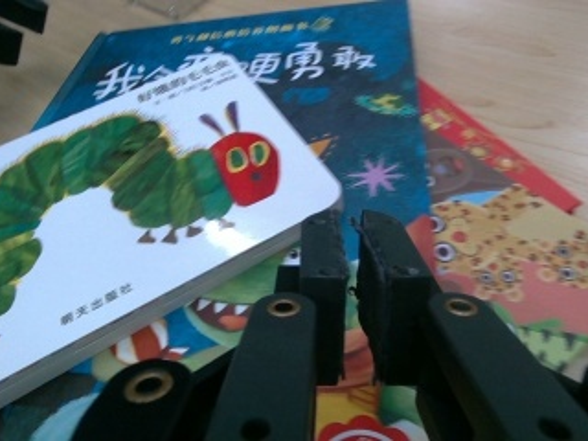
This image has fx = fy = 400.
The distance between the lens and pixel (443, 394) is six centimetres.
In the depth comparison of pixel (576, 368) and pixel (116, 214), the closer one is pixel (576, 368).
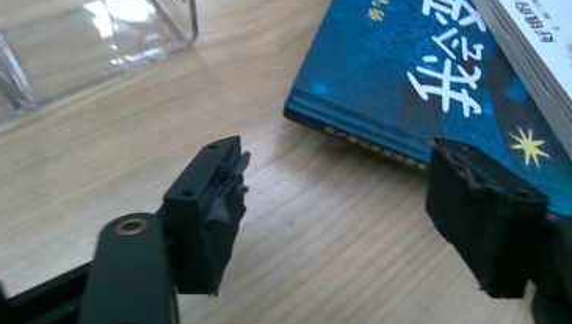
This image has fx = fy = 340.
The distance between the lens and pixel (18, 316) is six centimetres.
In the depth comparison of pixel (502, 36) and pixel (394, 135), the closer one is pixel (394, 135).
